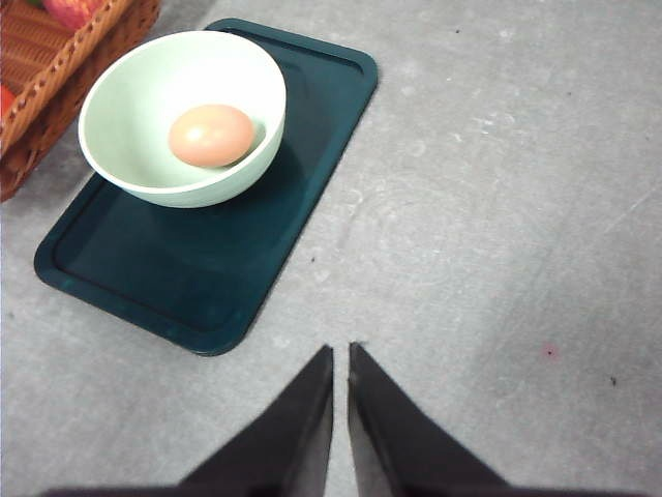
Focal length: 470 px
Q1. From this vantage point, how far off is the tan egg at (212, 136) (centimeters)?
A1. 31.4

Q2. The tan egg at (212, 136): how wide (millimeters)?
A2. 59

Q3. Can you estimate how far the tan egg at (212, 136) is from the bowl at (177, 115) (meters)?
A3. 0.056

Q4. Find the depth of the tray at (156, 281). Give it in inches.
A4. 12.4

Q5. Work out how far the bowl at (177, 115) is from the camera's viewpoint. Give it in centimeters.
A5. 35.0

